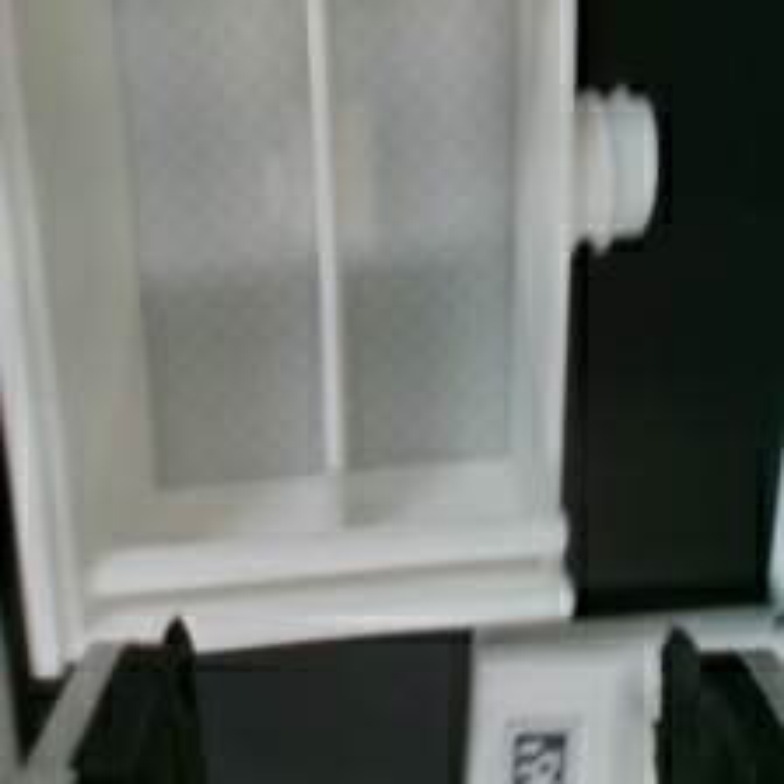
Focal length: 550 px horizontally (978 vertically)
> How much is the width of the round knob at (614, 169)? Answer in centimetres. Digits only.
2.2
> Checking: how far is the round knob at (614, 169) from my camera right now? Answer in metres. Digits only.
0.148
